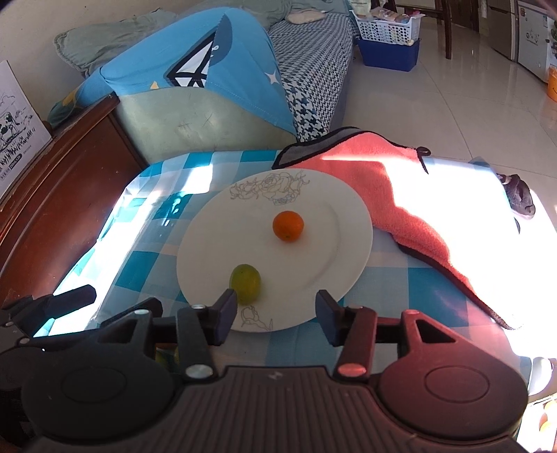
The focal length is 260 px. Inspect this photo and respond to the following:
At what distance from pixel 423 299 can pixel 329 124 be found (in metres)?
0.471

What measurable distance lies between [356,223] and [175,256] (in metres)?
0.207

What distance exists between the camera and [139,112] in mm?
385

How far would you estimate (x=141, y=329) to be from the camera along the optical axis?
7.2cm

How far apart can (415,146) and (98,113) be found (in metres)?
0.938

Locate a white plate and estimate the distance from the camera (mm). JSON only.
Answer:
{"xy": [324, 258], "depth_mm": 233}

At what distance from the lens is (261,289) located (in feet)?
0.744

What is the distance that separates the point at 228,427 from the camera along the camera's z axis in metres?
0.039

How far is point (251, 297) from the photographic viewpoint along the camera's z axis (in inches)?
8.47

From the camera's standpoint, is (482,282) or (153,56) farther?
(153,56)

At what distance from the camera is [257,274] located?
22.5 cm

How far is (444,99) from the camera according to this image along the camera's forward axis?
95.9 cm

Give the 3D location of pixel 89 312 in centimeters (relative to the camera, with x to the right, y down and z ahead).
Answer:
(-25.4, 10.7, 27.7)

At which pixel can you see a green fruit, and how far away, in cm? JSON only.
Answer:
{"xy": [245, 283], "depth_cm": 21.5}

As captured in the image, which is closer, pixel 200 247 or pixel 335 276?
pixel 335 276

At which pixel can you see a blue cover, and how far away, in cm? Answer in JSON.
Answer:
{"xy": [195, 84], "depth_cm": 31.9}

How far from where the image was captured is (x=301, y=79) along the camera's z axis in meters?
0.481

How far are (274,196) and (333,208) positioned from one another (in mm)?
76

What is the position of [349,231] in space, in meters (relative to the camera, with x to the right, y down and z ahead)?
(0.071, -0.003, 0.238)

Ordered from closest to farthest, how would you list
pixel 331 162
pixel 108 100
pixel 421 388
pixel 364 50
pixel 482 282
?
pixel 421 388 → pixel 482 282 → pixel 331 162 → pixel 108 100 → pixel 364 50

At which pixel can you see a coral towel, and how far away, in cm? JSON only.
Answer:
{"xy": [390, 188], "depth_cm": 23.6}
